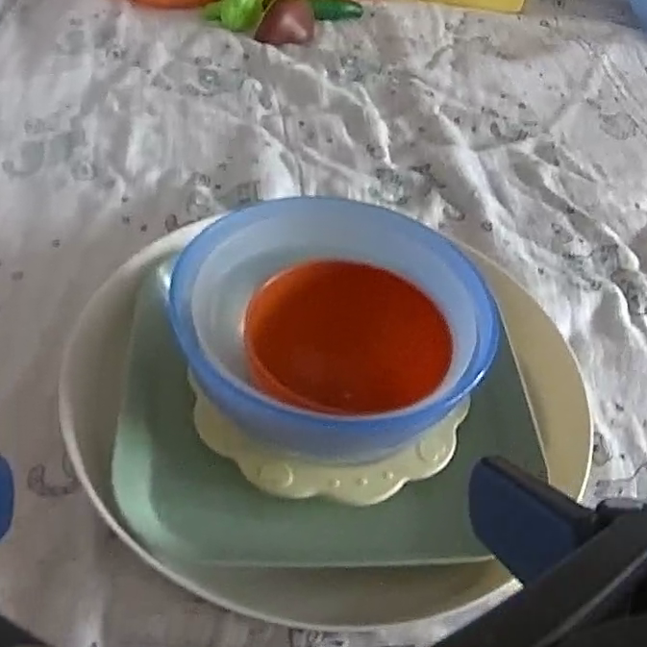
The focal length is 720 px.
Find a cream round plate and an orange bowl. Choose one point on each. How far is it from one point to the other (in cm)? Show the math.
Cream round plate: at (568, 381), depth ≈ 24.4 cm
Orange bowl: at (347, 343), depth ≈ 23.4 cm
Difference across the image ≈ 8.8 cm
Depth difference = 24.4 − 23.4 = 1.0 cm
Straight-line distance = √(difference across the image² + depth difference²) = √(8.8² + 1.0²) = 8.9 cm
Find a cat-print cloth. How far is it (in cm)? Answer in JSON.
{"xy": [568, 170], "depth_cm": 39.2}
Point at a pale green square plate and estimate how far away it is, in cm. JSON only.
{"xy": [173, 487], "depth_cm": 22.3}
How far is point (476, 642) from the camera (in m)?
0.065
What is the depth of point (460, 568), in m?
0.198
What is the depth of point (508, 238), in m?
0.333
